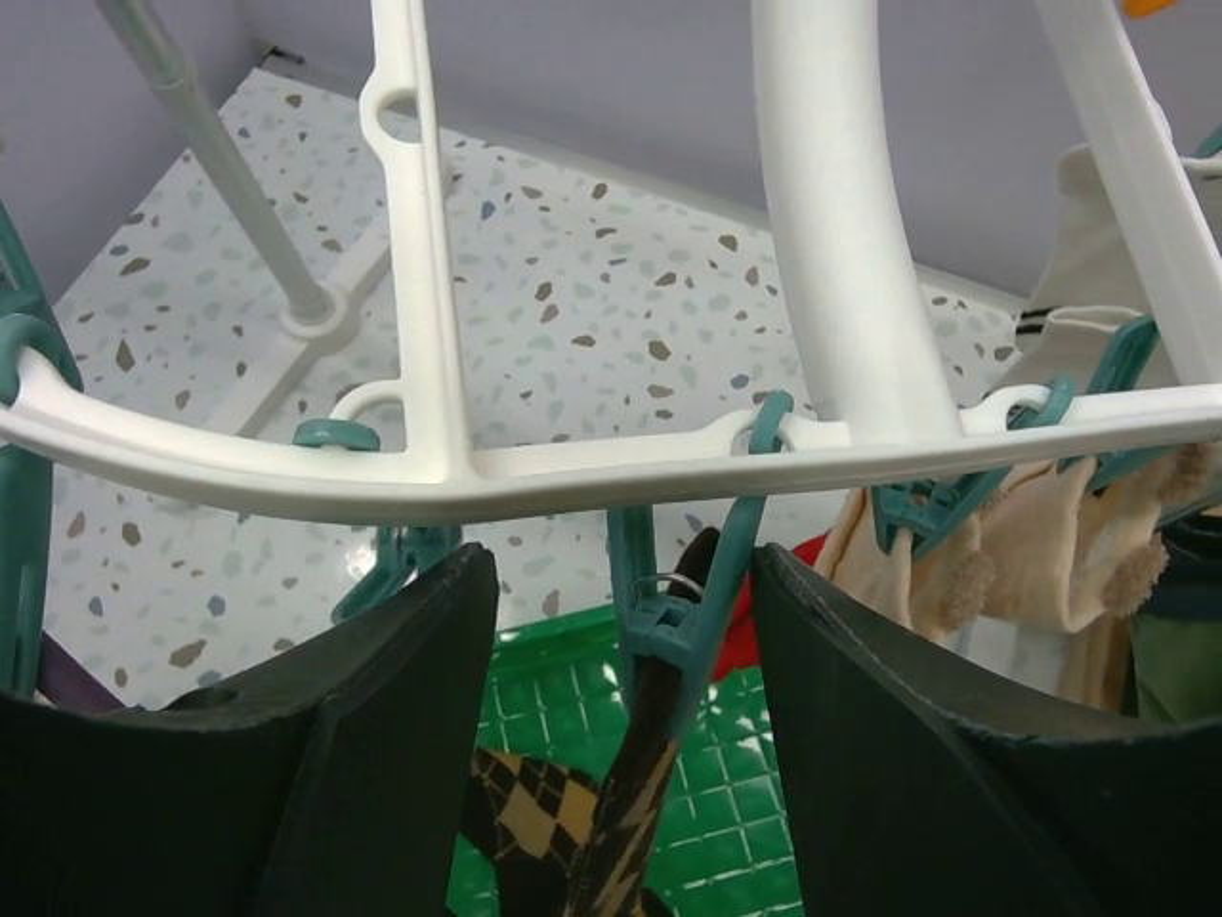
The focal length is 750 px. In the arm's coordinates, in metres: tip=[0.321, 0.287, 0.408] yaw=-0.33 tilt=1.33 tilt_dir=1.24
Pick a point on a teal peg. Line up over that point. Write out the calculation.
Teal peg: at (659, 616)
Where the gripper would land: (619, 560)
Error right in the picture: about 0.008 m
Error up in the picture: about -0.011 m
Picture right, in the arm's axes = (cos(yaw), sin(yaw)) = (cos(-0.33), sin(-0.33)) = (0.946, -0.324)
Picture up, in the arm's axes = (-sin(yaw), cos(yaw)) = (0.324, 0.946)
Move = error right * picture right + error up * picture up = 0.008 * (0.946, -0.324) + (-0.011) * (0.324, 0.946) = (0.004, -0.013) m
Target = tip + move = (0.321, 0.287) + (0.004, -0.013) = (0.325, 0.274) m
Length of the move = sqrt(0.004^2 + (-0.013)^2) = 0.014 m
Lined up before the move (within 0.02 m)? 0.014 < 0.02, so yes
